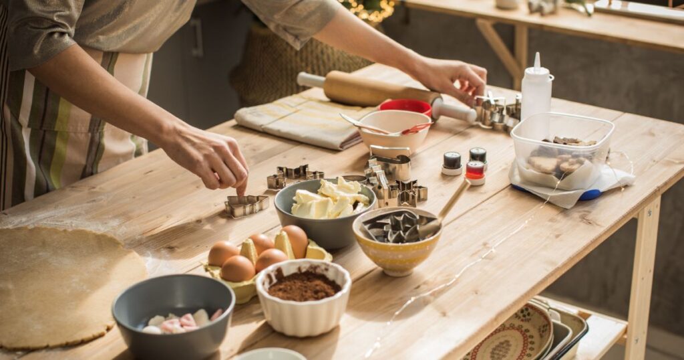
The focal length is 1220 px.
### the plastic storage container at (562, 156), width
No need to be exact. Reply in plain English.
The width of the plastic storage container at (562, 156) is 16 centimetres.

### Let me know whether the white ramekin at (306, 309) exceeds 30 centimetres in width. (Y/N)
N

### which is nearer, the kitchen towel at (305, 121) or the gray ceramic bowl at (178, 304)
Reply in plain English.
Of the kitchen towel at (305, 121) and the gray ceramic bowl at (178, 304), the lower depth value goes to the gray ceramic bowl.

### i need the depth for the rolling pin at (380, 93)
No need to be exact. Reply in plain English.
The camera sees the rolling pin at (380, 93) at a depth of 250 centimetres.

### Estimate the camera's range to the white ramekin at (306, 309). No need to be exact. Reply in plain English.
In camera coordinates, the white ramekin at (306, 309) has a depth of 169 centimetres.

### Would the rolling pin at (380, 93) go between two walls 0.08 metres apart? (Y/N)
Y

